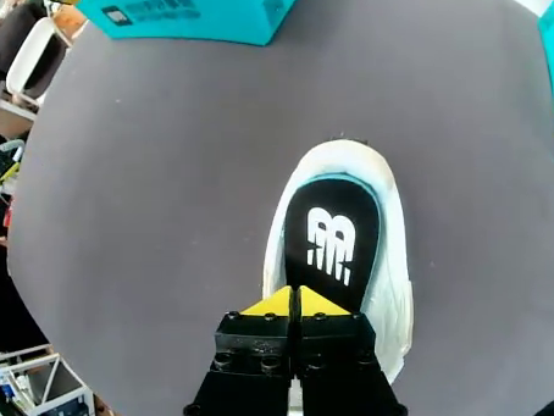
What distance separates the spot at pixel (406, 237) from the spot at pixel (278, 131) in millimetres? Answer in JSON. -> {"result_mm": 166}
Along the viewing direction, how far away is the insole at (330, 242) in millimetres? Answer in JSON. -> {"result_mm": 151}
How far does the camera sit from the spot at pixel (476, 298) in millimetres? Answer in JSON. -> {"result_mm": 196}
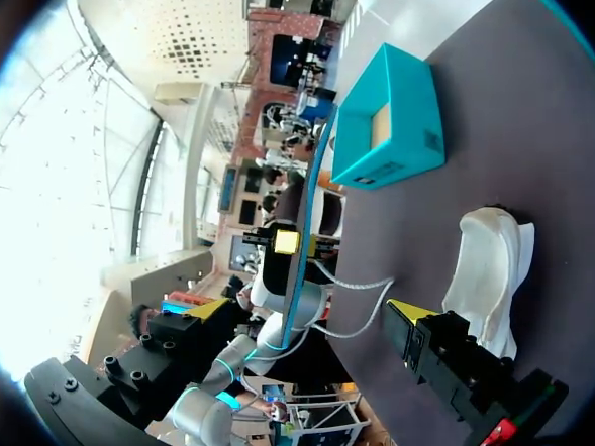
What distance separates the spot at pixel (154, 200) from the spot at pixel (166, 208) in millimetres? Answer in JSON. -> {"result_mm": 604}
Along the viewing direction, how far away is the spot at pixel (242, 99) in millimetres? Answer in JSON. -> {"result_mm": 5767}
How far does the camera sit from the spot at pixel (389, 212) in millimetres? Answer in JSON. -> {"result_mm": 551}
